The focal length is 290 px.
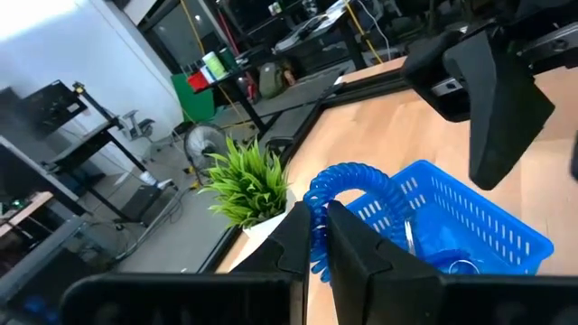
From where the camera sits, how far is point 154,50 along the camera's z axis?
472.1 centimetres

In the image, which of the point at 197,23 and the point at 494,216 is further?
the point at 197,23

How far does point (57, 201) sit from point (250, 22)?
298.8cm

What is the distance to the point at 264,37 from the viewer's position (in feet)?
9.188

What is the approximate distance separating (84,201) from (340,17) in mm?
3393

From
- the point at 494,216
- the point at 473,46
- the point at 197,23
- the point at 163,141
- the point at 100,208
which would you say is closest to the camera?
the point at 473,46

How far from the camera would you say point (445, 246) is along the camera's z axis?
1.008ft

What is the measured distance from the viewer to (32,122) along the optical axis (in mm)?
3236

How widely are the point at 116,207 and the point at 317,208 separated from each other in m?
4.076

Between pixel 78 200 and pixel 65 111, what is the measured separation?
1.069 meters

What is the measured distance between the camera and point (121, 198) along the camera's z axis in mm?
3731

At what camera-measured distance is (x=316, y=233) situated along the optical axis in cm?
9.5

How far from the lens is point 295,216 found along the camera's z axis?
0.091 metres

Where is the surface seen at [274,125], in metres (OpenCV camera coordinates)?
(-0.200, -0.471, 3.390)

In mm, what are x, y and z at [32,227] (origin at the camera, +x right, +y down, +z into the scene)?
(-2405, 571, 2693)

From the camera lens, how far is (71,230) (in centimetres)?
285.8

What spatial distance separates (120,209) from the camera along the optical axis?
3498 mm

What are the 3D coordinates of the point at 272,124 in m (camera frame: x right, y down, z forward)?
(-0.225, -0.490, 3.453)

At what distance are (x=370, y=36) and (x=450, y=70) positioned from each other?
2679mm

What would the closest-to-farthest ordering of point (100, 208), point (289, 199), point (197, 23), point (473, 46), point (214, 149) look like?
point (473, 46) → point (289, 199) → point (214, 149) → point (100, 208) → point (197, 23)

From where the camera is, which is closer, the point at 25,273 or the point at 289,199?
the point at 289,199

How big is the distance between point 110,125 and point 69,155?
19.45 inches

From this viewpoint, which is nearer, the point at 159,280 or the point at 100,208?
the point at 159,280
